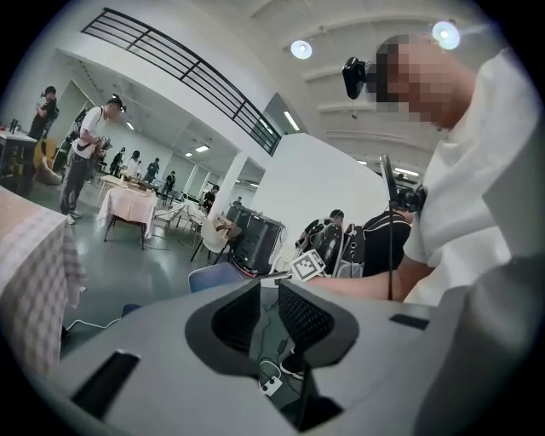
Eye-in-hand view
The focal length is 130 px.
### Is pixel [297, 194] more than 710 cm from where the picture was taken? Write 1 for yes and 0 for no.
0

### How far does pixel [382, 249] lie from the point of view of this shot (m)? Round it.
0.46 m

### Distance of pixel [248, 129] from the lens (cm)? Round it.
315 cm

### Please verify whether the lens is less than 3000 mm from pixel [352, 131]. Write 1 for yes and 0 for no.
0

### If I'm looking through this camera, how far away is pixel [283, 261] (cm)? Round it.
225 cm

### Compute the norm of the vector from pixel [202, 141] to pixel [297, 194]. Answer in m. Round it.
3.47 m

